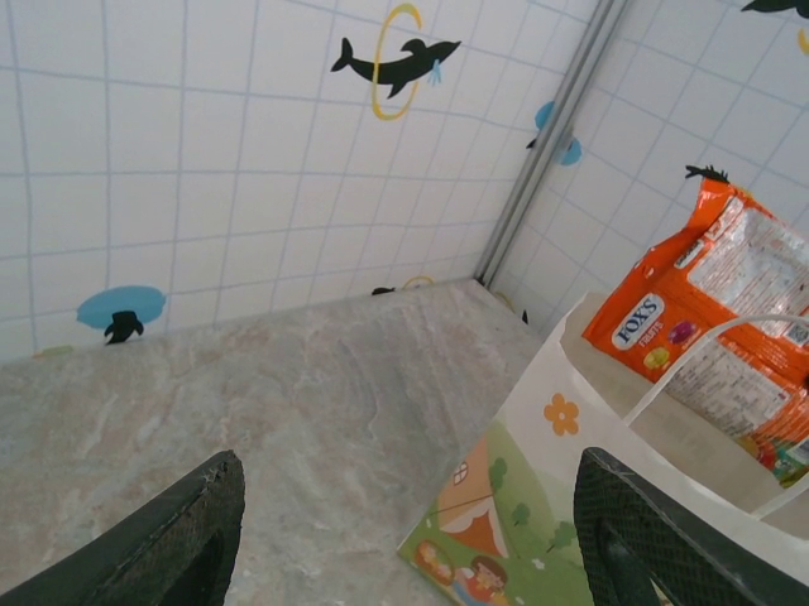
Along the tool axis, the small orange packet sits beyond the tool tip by 8.4 in.
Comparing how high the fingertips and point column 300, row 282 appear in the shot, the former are lower.
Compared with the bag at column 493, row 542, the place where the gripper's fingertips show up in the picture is higher.
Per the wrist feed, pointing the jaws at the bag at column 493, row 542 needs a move down.
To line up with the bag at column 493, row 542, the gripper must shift right.
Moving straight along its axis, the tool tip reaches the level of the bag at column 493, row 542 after 6.6 in.
